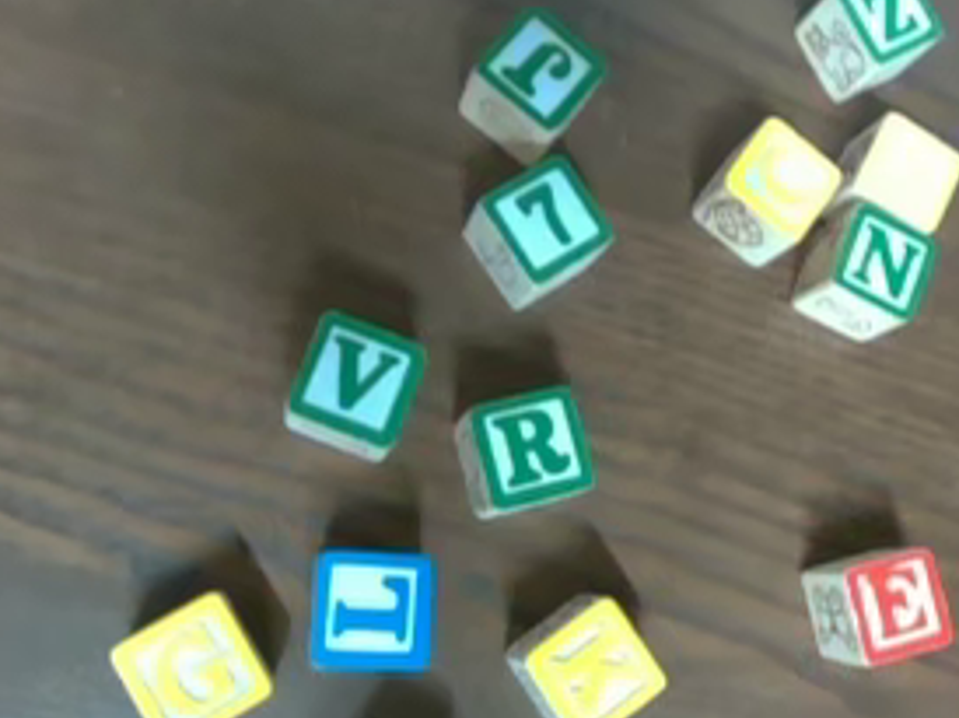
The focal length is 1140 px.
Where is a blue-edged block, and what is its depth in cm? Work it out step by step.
Position in the image: (372, 586)
Opposite edges: (314, 609), (433, 615)
Apparent size = sqrt((433 - 314)^2 + (615 - 609)^2) = 119 px
True size: about 3.1 cm
Distance from the camera = focal length * true size / apparent size = 1140 * 3.1 / 119 = 29.7 cm
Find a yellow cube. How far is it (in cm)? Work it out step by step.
Position in the image: (582, 663)
Opposite edges: (538, 702), (640, 634)
Apparent size = sqrt((640 - 538)^2 + (702 - 634)^2) = 123 px
True size: about 3.3 cm
Distance from the camera = focal length * true size / apparent size = 1140 * 3.3 / 123 = 30.6 cm
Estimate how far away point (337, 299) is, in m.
0.337
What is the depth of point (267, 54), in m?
0.342
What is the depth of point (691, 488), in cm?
35.5
